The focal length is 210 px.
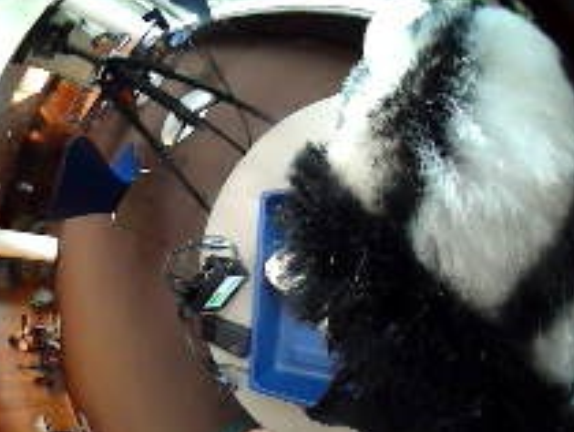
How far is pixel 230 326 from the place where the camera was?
18.14 inches

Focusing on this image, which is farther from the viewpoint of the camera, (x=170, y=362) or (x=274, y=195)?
(x=170, y=362)

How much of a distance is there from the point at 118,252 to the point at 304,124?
2178mm

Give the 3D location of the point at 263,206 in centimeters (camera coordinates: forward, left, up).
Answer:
(42.8, 4.5, 2.0)

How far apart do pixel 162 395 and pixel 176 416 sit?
0.212m

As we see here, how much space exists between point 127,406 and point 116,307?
1.065 meters

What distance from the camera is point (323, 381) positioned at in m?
0.360

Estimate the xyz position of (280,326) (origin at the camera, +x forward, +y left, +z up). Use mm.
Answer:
(434, 3, -240)

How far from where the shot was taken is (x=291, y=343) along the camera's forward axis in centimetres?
42.3

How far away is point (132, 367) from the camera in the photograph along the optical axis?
4.067ft

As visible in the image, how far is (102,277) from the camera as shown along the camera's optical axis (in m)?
1.706

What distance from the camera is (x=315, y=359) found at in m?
0.397

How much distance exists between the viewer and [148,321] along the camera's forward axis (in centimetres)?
132.1

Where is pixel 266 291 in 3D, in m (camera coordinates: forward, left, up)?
(0.405, 0.035, -0.148)

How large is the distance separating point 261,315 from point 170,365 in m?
1.392

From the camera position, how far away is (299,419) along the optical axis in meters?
0.362

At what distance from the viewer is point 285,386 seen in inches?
13.06

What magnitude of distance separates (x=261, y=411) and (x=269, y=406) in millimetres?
31

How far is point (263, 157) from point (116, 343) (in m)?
2.260
